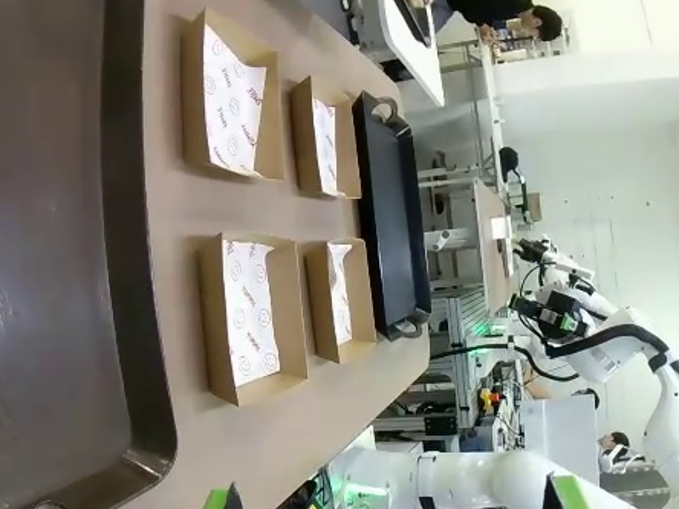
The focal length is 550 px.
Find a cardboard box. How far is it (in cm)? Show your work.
Location: (282, 259)
Edge pixels: (246, 233), (260, 399)
Size in pixels = √((260 - 246)² + (399 - 233)²) = 167 px
True size ≈ 15.3 cm
Depth = focal length · true size / size in pixels = 550 · 15.3 / 167 = 50.4 cm
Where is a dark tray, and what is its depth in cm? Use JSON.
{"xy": [48, 405], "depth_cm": 27.3}
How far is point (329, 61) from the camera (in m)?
0.731
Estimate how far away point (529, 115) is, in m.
4.327
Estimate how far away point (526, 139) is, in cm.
444.3
